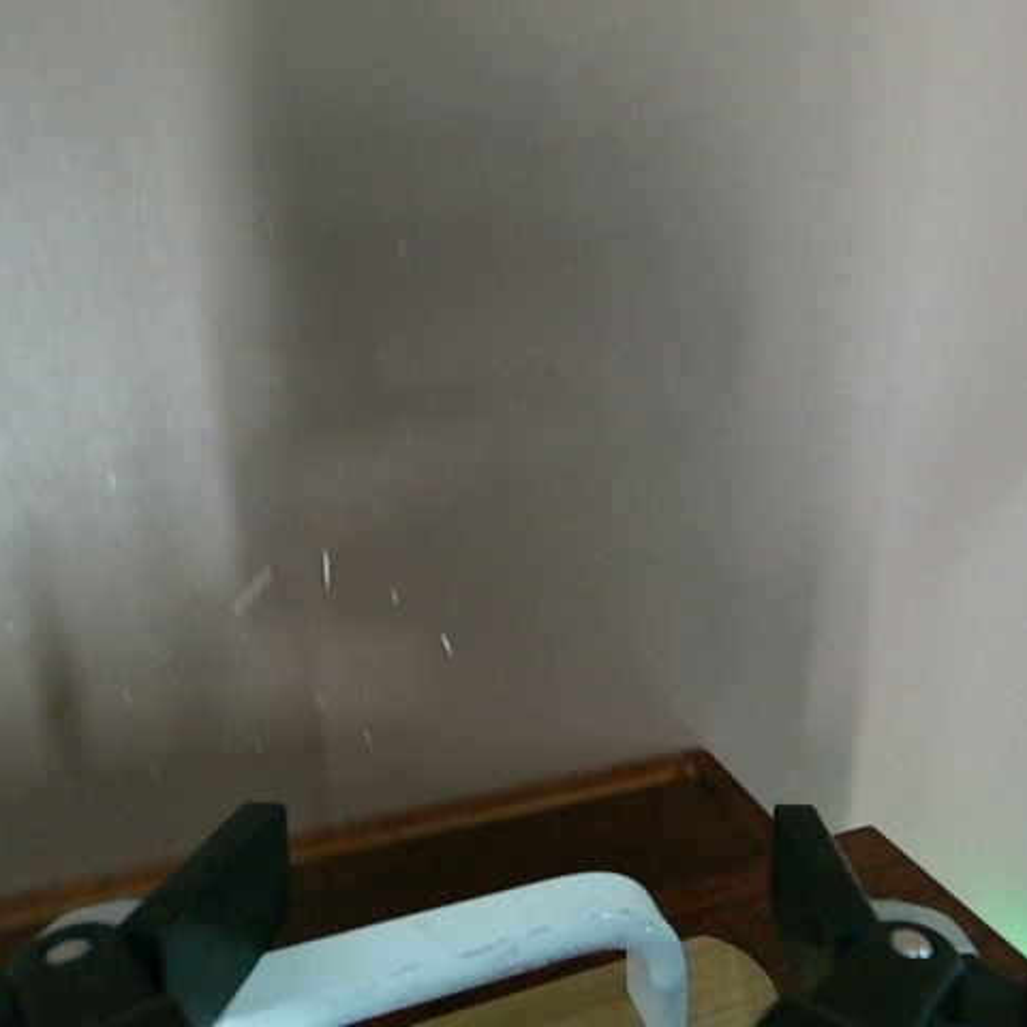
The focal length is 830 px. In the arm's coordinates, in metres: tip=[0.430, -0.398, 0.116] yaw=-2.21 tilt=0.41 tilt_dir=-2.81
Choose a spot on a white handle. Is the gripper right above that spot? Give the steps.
White handle: pixel (538, 931)
Spot straight below the gripper: (532, 836)
Offset right in the picture: about -0.007 m
Offset up in the picture: about 0.002 m
Picture right, in the arm's axes = (cos(yaw), sin(yaw)) = (cos(-2.21), sin(-2.21)) = (-0.597, -0.803)
Picture up, in the arm's axes = (-sin(yaw), cos(yaw)) = (0.803, -0.597)
Move = offset right * picture right + offset up * picture up = -0.007 * (-0.597, -0.803) + 0.002 * (0.803, -0.597) = (0.006, 0.004) m
New position = tip + move = (0.430, -0.398) + (0.006, 0.004) = (0.436, -0.394) m
Length of the move = sqrt(0.006^2 + 0.004^2) = 0.007 m
Lined up (within 0.02 m)? 0.007 < 0.02, so yes
